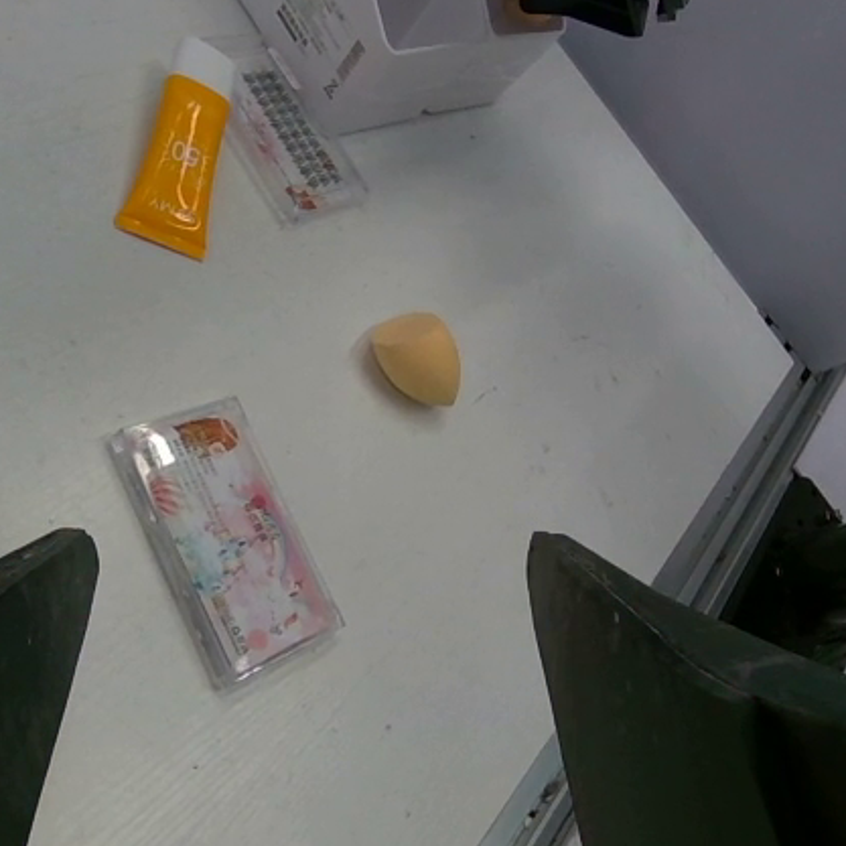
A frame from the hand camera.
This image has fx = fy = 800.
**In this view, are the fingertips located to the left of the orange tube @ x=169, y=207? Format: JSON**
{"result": false}

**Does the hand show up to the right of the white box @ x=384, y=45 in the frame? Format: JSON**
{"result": false}

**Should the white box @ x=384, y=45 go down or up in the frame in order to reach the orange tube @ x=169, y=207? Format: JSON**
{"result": "down"}

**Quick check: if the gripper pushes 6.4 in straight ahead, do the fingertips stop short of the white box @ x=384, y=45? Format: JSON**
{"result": true}

